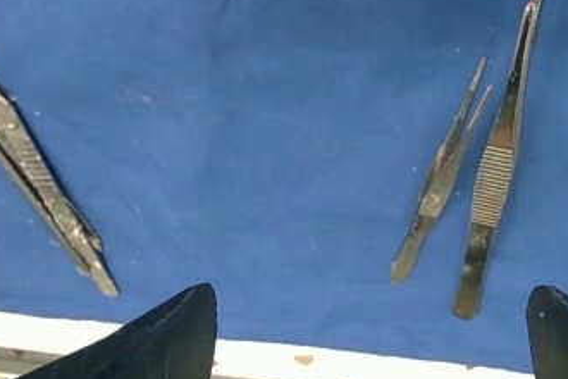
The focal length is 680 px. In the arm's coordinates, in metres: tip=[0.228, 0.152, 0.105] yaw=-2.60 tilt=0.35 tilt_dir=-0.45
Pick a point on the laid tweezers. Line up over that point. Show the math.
Laid tweezers: at (450, 157)
Going straight down, the gripper lands at: (427, 124)
Error right in the image ≈ 0.008 m
Error up in the image ≈ -0.012 m
Image right, in the arm's axes = (cos(yaw), sin(yaw)) = (cos(-2.60), sin(-2.60)) = (-0.857, -0.516)
Image up, in the arm's axes = (-sin(yaw), cos(yaw)) = (0.516, -0.857)
Move = error right × image right + error up × image up = 0.008 × (-0.857, -0.516) + (-0.012) × (0.516, -0.857) = (-0.013, 0.006) m
Goal = tip + move = (0.228, 0.152) + (-0.013, 0.006) = (0.215, 0.158) m
Distance to move = √((-0.013)² + 0.006²) = 0.014 m
Lined up before moving (within 0.02 m)? 0.014 < 0.02, so yes
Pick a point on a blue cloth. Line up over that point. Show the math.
Blue cloth: at (234, 0)
Going straight down, the gripper lands at: (427, 124)
Error right in the image ≈ -0.059 m
Error up in the image ≈ 0.039 m
Image right, in the arm's axes = (cos(yaw), sin(yaw)) = (cos(-2.60), sin(-2.60)) = (-0.857, -0.516)
Image up, in the arm's axes = (-sin(yaw), cos(yaw)) = (0.516, -0.857)
Move = error right × image right + error up × image up = -0.059 × (-0.857, -0.516) + 0.039 × (0.516, -0.857) = (0.071, -0.003) m
Goal = tip + move = (0.228, 0.152) + (0.071, -0.003) = (0.299, 0.149) m
Distance to move = √(0.071² + (-0.003)²) = 0.071 m
Lined up before moving (within 0.02 m)? 0.071 ≥ 0.02, so no
